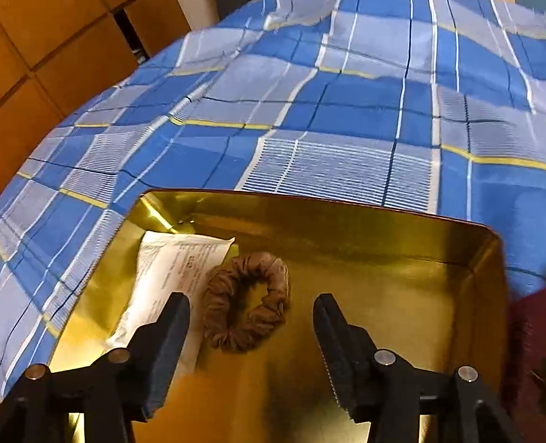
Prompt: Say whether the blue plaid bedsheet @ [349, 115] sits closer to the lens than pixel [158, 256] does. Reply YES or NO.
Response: NO.

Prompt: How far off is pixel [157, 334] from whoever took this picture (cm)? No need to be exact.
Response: 8 centimeters, roughly.

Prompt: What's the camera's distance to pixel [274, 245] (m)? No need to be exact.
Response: Its depth is about 0.23 meters.

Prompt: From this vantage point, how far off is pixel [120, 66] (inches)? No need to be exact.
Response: Around 34 inches.

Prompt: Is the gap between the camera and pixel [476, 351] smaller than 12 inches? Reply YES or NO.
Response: YES.

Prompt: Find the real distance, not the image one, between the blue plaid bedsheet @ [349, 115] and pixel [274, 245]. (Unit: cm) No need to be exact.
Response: I'd say 17 centimeters.

